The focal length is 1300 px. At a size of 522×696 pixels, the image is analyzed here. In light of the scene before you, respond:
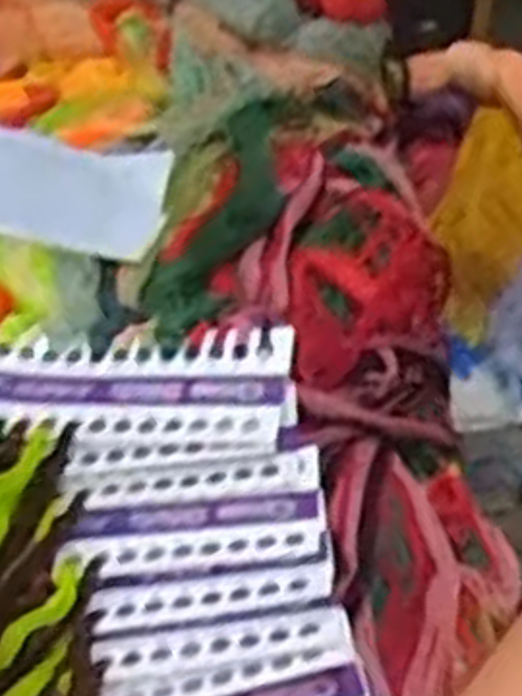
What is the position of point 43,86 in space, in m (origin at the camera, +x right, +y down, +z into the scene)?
(-0.152, -0.181, 0.926)

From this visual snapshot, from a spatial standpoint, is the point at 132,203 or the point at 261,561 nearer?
the point at 261,561

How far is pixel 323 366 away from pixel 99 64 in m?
0.322

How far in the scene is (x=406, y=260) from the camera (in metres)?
0.847

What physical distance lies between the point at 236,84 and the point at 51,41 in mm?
136

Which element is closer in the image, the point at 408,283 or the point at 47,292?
the point at 47,292

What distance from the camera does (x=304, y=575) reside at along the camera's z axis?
23.16 inches

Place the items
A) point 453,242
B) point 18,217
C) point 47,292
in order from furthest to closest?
point 453,242 → point 18,217 → point 47,292

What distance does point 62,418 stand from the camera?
67.1 cm

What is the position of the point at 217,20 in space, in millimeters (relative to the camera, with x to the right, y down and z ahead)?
(-32, -236, 975)

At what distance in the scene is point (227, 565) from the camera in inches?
23.64

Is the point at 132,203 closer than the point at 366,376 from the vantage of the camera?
No

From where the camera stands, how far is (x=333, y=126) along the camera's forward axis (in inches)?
37.73

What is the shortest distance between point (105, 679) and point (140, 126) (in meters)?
0.466

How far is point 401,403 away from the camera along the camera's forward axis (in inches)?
29.77

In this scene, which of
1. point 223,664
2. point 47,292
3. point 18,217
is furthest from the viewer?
point 18,217

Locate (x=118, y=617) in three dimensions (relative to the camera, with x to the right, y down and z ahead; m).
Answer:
(-0.065, 0.123, 0.583)

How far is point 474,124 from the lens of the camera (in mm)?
1749

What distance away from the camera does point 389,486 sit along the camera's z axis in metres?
0.698

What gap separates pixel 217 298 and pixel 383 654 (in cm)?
22.2

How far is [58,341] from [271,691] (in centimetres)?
25.9

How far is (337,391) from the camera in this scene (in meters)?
0.725

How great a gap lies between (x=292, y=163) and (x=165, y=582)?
0.397m
